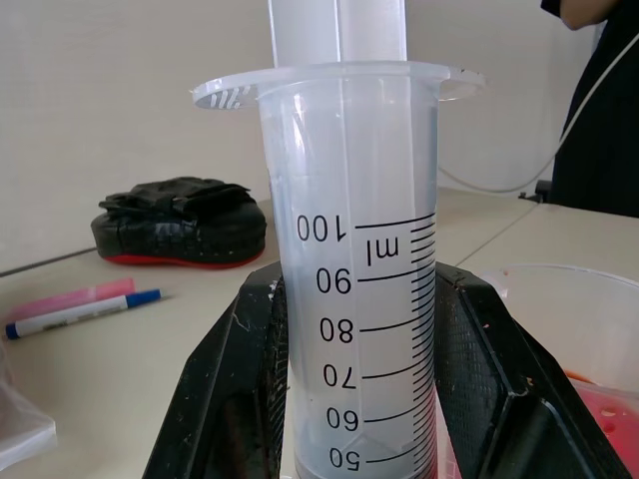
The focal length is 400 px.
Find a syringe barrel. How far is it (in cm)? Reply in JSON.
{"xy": [351, 139], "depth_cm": 6.9}
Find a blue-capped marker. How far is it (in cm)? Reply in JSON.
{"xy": [27, 326], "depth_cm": 34.3}
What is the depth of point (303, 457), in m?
0.09
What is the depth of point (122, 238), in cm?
45.3
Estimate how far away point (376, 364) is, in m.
0.08
